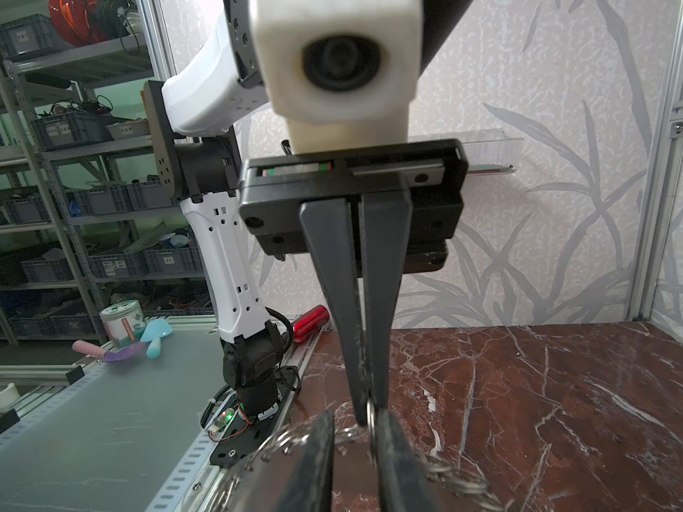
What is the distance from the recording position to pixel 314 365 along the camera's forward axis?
596mm

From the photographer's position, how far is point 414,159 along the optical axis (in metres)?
0.129

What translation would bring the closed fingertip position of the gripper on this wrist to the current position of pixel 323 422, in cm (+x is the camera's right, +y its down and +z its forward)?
(-0.7, -0.6, -1.1)

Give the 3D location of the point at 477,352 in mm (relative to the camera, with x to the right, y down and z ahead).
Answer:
(270, 180, 561)

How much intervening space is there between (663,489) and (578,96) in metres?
0.609

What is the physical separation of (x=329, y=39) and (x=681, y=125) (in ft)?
2.628

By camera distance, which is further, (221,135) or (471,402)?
(471,402)

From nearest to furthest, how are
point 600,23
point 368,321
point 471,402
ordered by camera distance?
point 368,321, point 471,402, point 600,23

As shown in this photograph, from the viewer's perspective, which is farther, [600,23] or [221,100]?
[600,23]

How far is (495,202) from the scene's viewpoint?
2.107 feet

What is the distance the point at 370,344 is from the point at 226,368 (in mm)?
393

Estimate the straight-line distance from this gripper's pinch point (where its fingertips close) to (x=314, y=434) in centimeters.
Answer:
2.0

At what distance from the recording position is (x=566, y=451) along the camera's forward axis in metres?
0.360

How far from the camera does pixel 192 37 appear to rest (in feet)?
2.161

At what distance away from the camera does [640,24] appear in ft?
1.688

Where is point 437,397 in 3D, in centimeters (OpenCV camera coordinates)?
(15.9, 21.9, 47.1)

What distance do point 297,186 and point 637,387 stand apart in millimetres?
617

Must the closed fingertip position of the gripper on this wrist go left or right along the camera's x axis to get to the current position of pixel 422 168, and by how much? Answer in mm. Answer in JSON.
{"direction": "right", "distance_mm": 34}

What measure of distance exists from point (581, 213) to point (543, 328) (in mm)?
253

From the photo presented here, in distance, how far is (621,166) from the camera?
57.9 cm

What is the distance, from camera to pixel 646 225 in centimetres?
58.4

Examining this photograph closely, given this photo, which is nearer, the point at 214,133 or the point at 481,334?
the point at 214,133

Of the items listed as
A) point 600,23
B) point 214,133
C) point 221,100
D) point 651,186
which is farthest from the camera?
point 651,186

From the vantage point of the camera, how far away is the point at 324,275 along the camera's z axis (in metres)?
0.110

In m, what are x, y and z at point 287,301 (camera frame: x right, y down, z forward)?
(-0.151, 0.120, 0.809)

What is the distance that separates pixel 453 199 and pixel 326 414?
0.335 feet

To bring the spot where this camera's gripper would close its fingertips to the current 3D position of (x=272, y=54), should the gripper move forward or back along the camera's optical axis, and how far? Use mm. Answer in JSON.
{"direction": "back", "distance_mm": 32}
